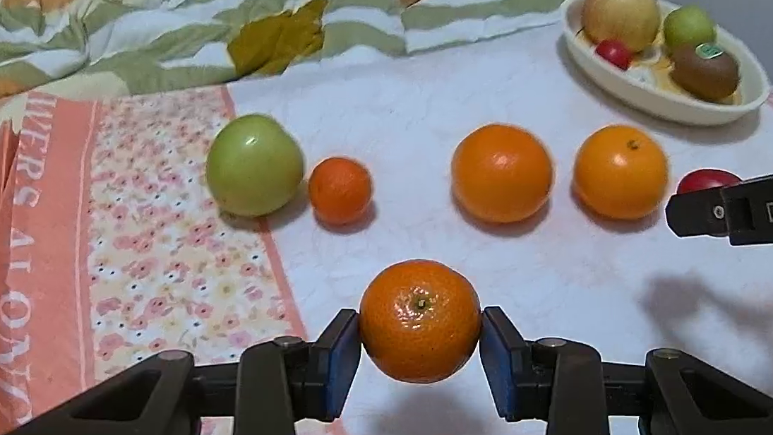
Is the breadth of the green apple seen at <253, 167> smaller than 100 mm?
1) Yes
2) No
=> 1
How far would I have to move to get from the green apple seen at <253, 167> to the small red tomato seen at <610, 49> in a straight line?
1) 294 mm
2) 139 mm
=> 1
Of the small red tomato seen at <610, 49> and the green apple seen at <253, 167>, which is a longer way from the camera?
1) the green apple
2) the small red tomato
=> 2
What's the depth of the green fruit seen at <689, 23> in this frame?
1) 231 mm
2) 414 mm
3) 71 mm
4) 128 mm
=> 2
